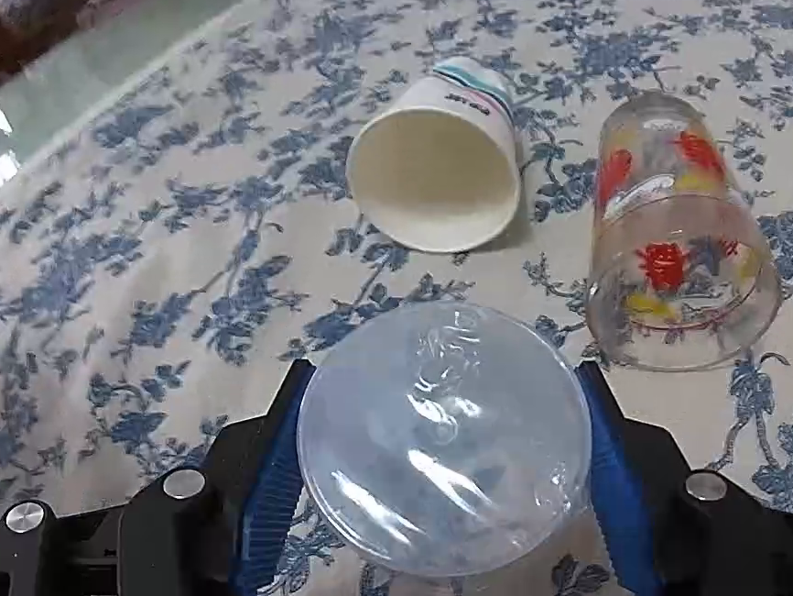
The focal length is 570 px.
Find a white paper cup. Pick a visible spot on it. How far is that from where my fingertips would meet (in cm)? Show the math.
Where the fingertips would meet: pixel (449, 391), depth ≈ 12.9 cm
White paper cup: pixel (435, 166), depth ≈ 23.4 cm
Forward = object depth − fingertip depth = 23.4 − 12.9 = 10.5 cm
Right of the fingertips ≈ -0.5 cm
Down from the fingertips ≈ -6.5 cm
Straight-line distance = √(forward² + right² + down²) = √(10.5² + (-0.5)² + (-6.5)²) = 12.4 cm
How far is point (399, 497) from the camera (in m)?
0.091
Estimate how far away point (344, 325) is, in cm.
22.7
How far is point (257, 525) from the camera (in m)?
0.071
